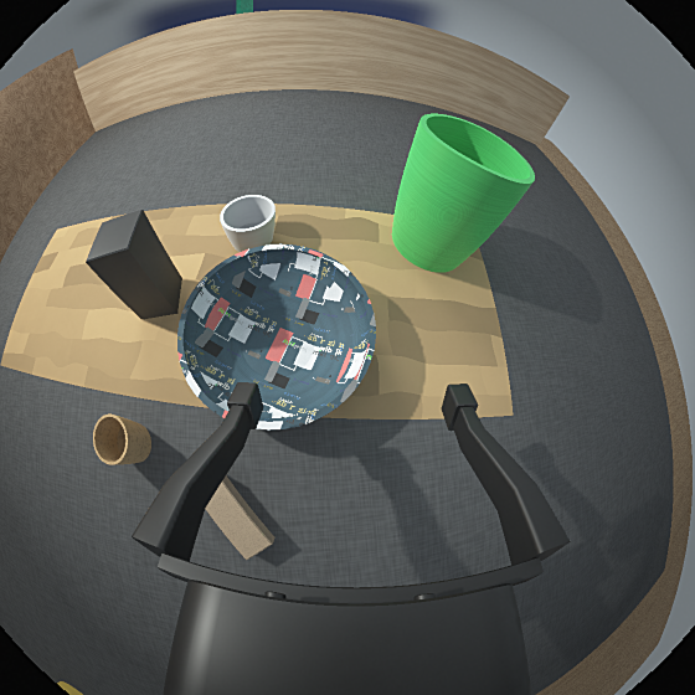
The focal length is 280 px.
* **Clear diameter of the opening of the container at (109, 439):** 2.9 centimeters
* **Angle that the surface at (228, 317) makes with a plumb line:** 64 deg
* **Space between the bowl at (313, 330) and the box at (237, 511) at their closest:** 3.8 centimeters
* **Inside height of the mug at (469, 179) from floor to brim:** 11.3 centimeters
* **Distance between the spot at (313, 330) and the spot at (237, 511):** 13.4 centimeters
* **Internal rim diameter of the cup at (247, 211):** 4.1 centimeters
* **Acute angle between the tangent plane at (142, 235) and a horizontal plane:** 90 deg
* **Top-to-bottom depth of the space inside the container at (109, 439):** 2.6 centimeters
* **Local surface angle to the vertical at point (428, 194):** 2 deg
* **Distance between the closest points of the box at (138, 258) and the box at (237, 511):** 12.8 centimeters
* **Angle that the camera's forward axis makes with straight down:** 22 deg
